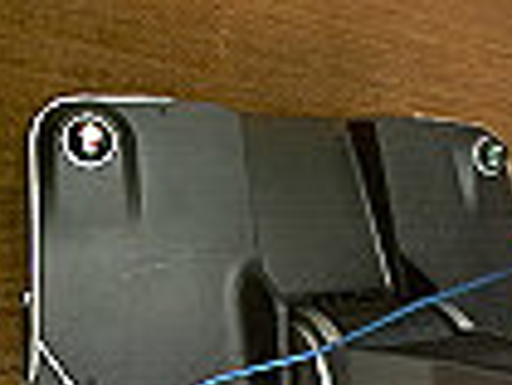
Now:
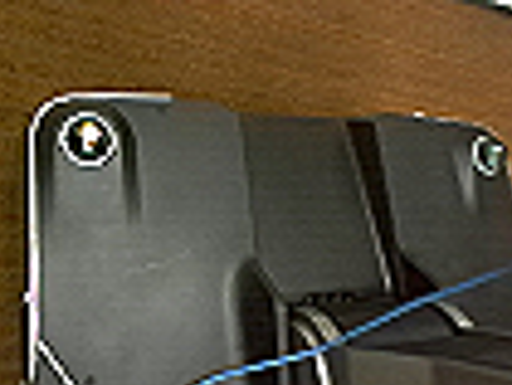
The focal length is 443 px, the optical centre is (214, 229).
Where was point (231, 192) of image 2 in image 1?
[232, 193]
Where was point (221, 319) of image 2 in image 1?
[221, 319]
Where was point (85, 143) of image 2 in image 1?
[85, 144]
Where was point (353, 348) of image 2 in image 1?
[354, 349]
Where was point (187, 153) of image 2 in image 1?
[188, 154]
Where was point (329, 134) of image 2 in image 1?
[329, 134]
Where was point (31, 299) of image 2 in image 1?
[31, 299]
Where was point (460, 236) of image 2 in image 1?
[461, 236]
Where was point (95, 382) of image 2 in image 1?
[95, 382]
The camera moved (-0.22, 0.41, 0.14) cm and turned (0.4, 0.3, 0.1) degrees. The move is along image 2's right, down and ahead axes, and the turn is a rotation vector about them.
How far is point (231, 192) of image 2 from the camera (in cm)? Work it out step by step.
In image 1: (232, 193)
Lens distortion: small
With the camera's turn undone = (232, 193) rotated by (-0.4, -0.3, -0.1) degrees = (230, 196)
Shift in y = 196 - 192 = 4 px, too small to triangulate
Depth ~ 48.2 cm
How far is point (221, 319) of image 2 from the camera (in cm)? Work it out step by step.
In image 1: (221, 319)
Lens distortion: small
With the camera's turn undone = (221, 319) rotated by (-0.4, -0.3, -0.1) degrees = (219, 322)
Shift in y = 322 - 319 = 3 px, too small to triangulate
Depth ~ 44.0 cm
